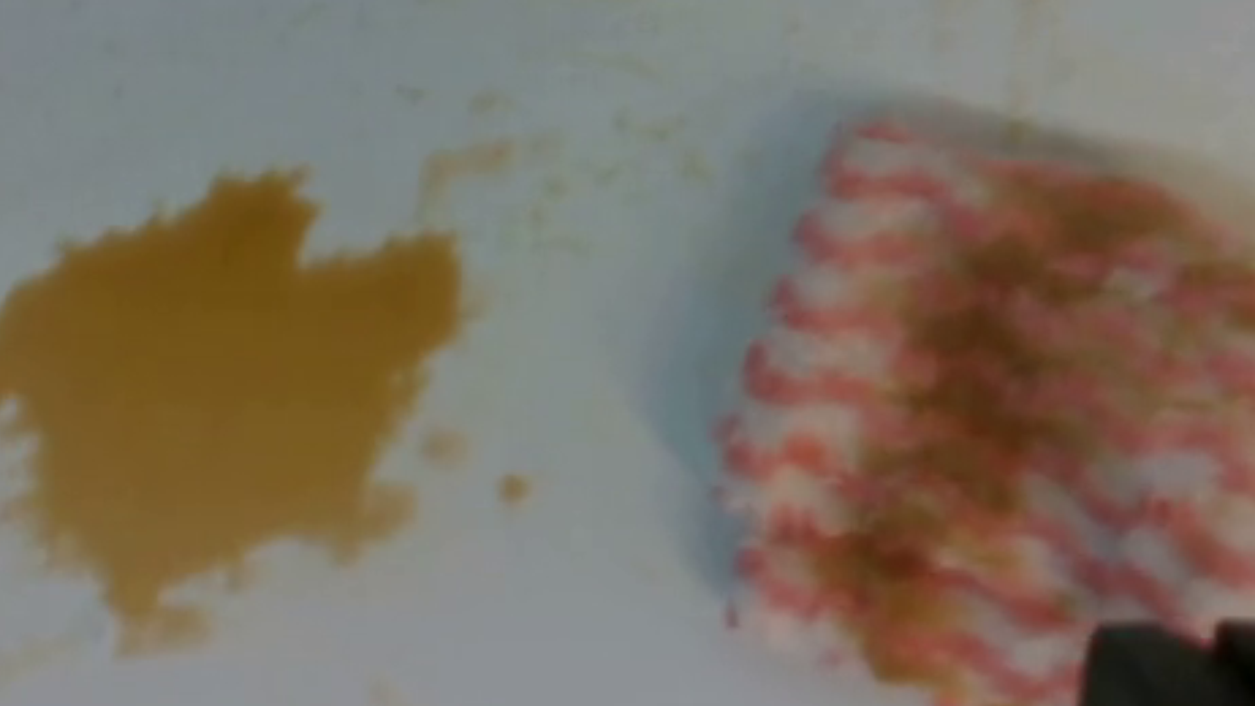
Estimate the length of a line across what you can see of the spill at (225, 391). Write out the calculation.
Physical span ≈ 12.3 cm
Endpoints: (37, 542), (424, 234)
Span in pixels = √((424 - 37)² + (542 - 234)²) = 495 px
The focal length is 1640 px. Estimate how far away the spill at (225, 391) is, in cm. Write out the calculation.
Depth = focal length · physical span / span in pixels = 1640 · 12.3 / 495 = 40.8 cm
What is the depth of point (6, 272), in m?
0.435
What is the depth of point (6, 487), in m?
0.415
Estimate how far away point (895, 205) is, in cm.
34.6
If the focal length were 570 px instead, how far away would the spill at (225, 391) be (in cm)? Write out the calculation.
Depth = focal length · physical span / span in pixels = 570 · 12.3 / 495 = 14.2 cm
